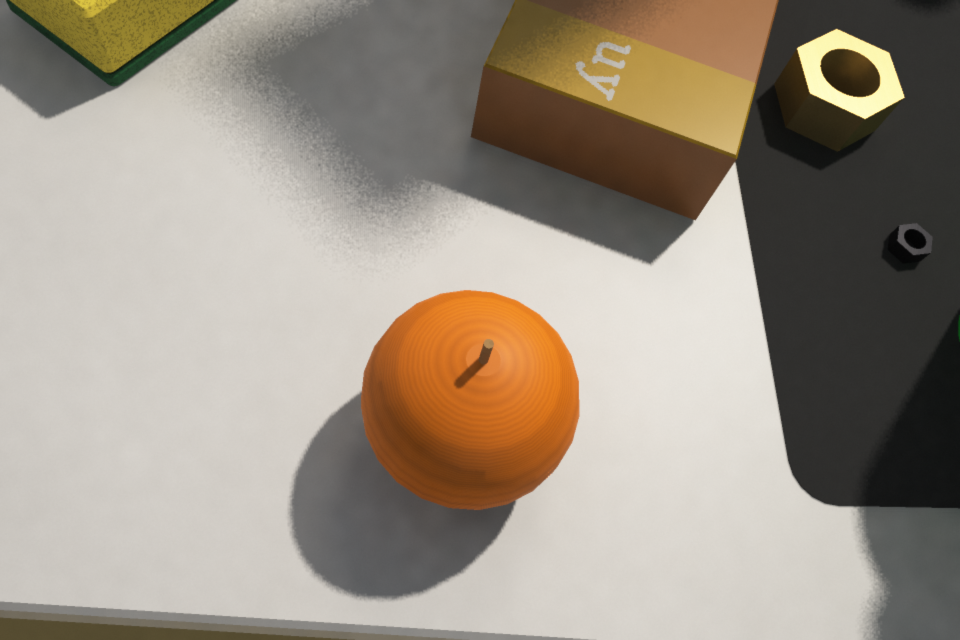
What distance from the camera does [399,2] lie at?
1.084ft

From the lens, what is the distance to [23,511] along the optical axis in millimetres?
230

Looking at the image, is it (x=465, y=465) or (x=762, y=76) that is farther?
(x=762, y=76)

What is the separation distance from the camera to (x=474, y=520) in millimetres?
245

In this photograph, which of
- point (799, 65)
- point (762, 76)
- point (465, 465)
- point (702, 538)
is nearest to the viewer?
point (465, 465)

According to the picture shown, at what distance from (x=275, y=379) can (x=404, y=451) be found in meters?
0.067

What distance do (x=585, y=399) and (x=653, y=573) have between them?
2.24 inches

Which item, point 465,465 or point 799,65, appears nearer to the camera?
point 465,465

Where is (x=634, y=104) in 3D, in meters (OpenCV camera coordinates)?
(0.051, -0.071, 0.271)

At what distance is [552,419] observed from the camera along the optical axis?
210mm

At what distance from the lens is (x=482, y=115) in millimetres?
292

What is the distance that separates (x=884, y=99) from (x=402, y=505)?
23.5 cm

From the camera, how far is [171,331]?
258 millimetres

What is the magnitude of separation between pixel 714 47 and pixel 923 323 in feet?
0.406

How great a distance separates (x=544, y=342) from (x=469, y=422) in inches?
1.21

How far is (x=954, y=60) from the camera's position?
355 mm

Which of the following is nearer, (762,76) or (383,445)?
(383,445)

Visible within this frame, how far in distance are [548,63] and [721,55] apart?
62mm

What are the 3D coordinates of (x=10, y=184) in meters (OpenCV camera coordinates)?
(-0.157, -0.045, 0.274)

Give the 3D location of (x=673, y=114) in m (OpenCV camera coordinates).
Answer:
(0.064, -0.068, 0.271)

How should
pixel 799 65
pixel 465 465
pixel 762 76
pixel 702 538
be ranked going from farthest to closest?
pixel 762 76 > pixel 799 65 > pixel 702 538 > pixel 465 465

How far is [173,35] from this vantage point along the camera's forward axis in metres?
0.302

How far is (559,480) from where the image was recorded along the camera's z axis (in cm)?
25.3
